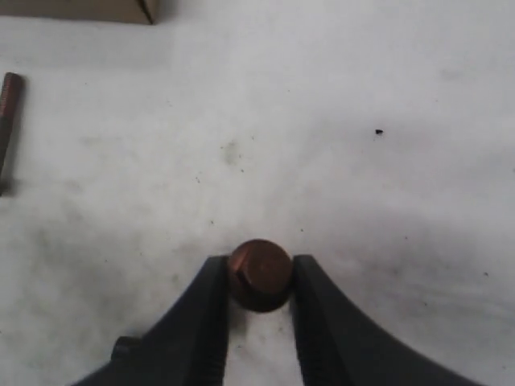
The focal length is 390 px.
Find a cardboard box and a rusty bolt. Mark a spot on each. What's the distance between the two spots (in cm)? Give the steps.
Cardboard box: pixel (127, 11), depth ≈ 21.5 cm
Rusty bolt: pixel (260, 264), depth ≈ 10.6 cm
Difference in the image plane ≈ 13.3 cm
Depth difference = 21.5 − 10.6 = 10.9 cm
Straight-line distance = √(difference in the image plane² + depth difference²) = √(13.3² + 10.9²) = 17.2 cm
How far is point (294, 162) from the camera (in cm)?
23.1
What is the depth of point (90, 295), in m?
0.23
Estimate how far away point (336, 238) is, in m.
0.23
